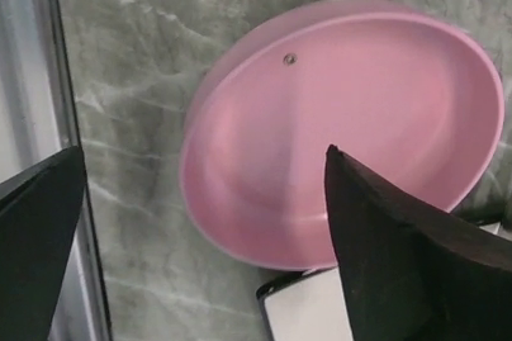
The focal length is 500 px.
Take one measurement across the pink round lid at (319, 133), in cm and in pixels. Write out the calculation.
Actual size ≈ 10.6 cm
Edge pixels: (184, 197), (487, 55)
Size in pixels = √((487 - 184)² + (197 - 55)²) = 335 px
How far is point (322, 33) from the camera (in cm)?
16.4
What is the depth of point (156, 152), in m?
0.203
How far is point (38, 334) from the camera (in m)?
0.114
